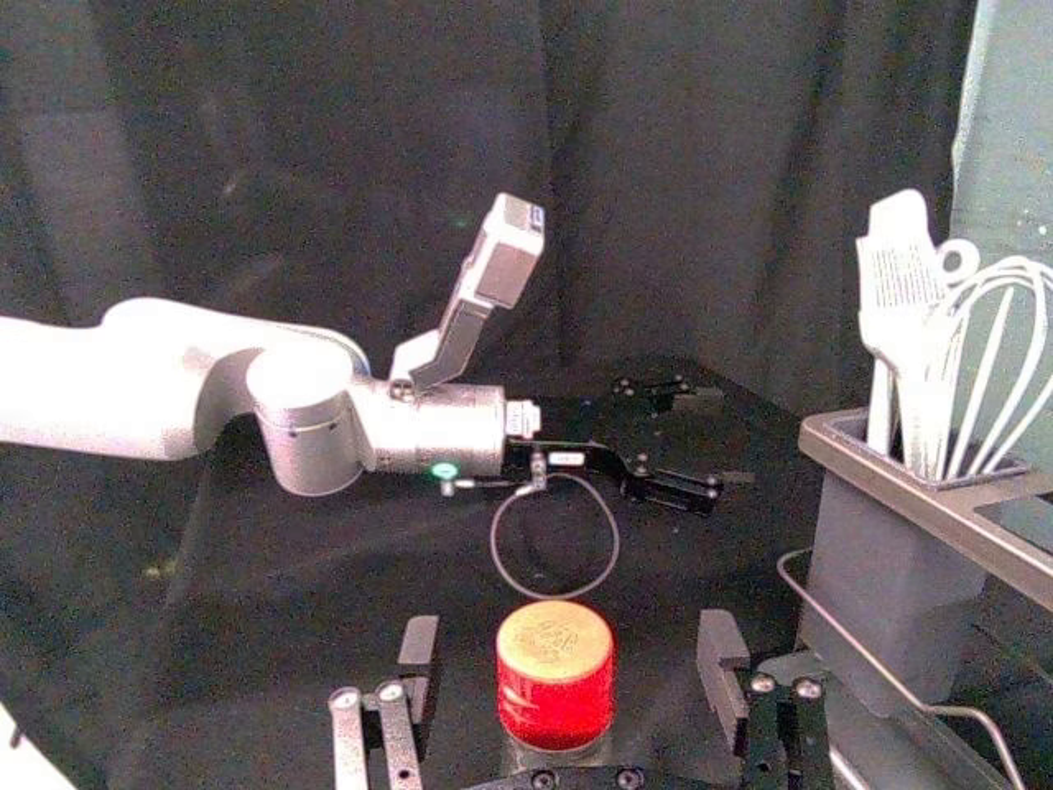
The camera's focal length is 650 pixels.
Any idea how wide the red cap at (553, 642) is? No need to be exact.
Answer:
roughly 3 cm
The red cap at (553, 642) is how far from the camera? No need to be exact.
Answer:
Maybe 16 cm.
